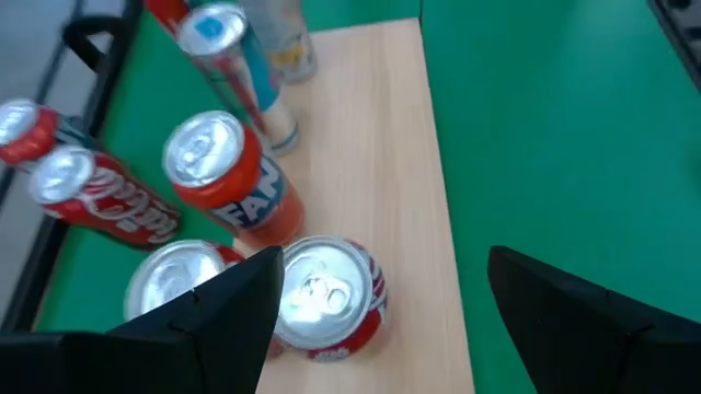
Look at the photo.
The off-center distance of the pale printed can at (332, 317) from the gripper centerline is 20 mm left.
The off-center distance of the red can at (85, 190) from the gripper centerline is 229 mm left.
Along the tool axis, the red can at (85, 190) sits beyond the tool tip by 174 mm.
In the pointing direction, the distance still to close between the jaws and the pale printed can at (332, 317) is 43 mm.
